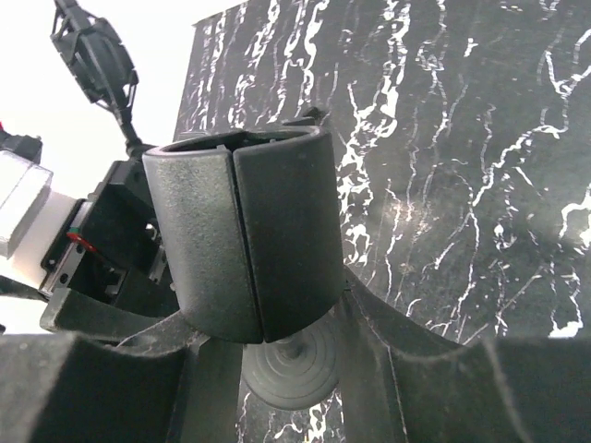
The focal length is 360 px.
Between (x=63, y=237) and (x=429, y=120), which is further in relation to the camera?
(x=429, y=120)

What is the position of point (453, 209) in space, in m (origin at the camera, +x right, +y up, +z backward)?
(0.136, 0.013, -0.310)

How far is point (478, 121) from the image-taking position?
303 millimetres

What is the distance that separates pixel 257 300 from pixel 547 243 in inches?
10.24

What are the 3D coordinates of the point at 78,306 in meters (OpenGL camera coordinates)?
(-0.119, -0.045, -0.196)

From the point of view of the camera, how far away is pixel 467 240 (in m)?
0.30

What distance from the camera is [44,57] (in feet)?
2.08

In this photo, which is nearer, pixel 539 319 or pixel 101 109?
pixel 539 319

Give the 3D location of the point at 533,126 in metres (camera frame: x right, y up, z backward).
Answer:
(0.181, 0.075, -0.272)

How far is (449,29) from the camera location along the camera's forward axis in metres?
0.33

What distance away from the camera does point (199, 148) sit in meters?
0.09

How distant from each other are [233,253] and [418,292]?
0.938 ft

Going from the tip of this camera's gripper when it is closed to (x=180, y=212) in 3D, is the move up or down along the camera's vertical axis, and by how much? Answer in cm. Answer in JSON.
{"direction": "up", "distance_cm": 2.2}

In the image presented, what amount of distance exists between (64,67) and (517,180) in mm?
750

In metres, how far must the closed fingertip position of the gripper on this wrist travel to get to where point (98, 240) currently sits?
0.14

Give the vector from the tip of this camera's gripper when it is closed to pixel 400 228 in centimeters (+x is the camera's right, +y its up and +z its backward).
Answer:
(10.1, 1.7, -19.7)

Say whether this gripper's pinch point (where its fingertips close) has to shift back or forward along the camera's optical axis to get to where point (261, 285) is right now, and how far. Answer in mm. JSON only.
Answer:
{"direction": "back", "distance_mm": 73}

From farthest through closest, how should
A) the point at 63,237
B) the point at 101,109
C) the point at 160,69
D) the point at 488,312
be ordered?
the point at 160,69
the point at 101,109
the point at 488,312
the point at 63,237

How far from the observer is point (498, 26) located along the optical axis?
0.30 metres

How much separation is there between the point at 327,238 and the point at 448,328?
10.27 inches

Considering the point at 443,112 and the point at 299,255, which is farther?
the point at 443,112

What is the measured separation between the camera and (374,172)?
0.38 meters

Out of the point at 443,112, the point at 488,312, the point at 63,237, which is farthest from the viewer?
the point at 443,112

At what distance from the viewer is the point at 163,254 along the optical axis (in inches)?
11.67

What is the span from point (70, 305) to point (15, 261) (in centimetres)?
4.2

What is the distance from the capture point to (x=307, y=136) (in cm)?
7.8

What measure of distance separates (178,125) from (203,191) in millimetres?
745
